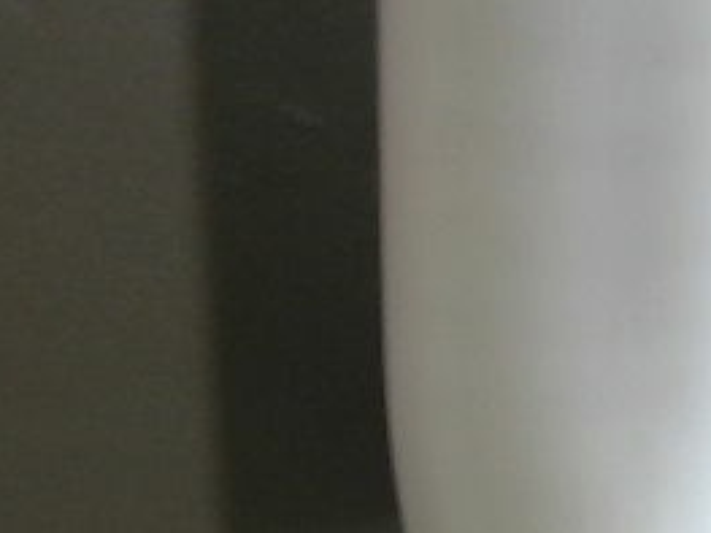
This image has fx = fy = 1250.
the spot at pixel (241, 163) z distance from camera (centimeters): 17.0
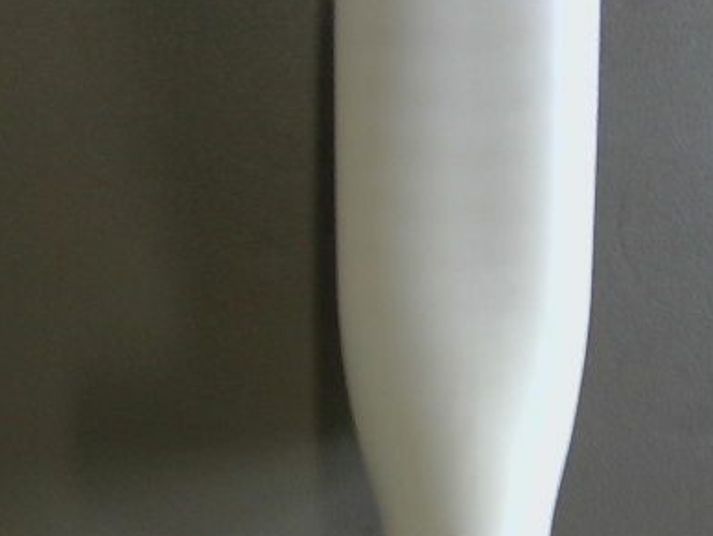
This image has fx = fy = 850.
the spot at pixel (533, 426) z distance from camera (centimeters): 11.3
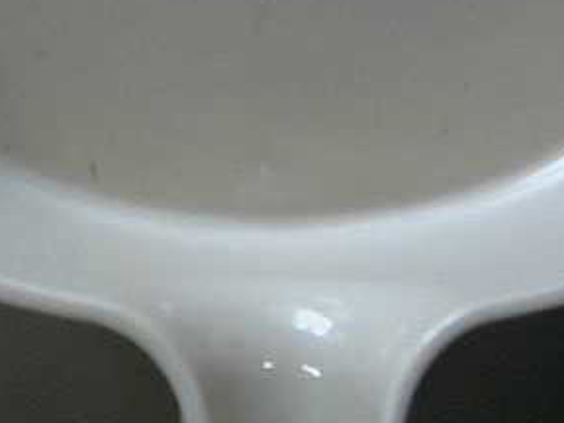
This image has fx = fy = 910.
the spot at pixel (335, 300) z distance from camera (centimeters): 15.7
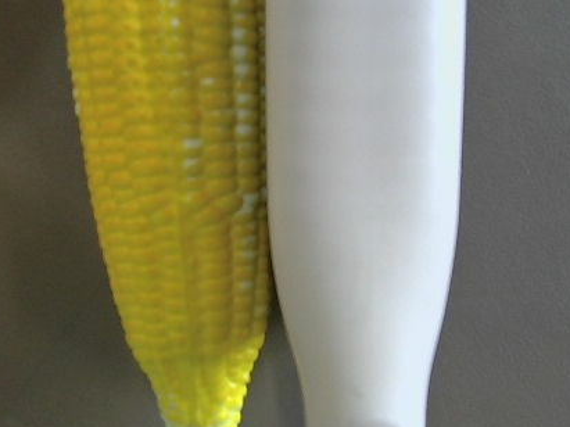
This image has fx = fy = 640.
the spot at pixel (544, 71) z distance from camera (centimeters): 17.4
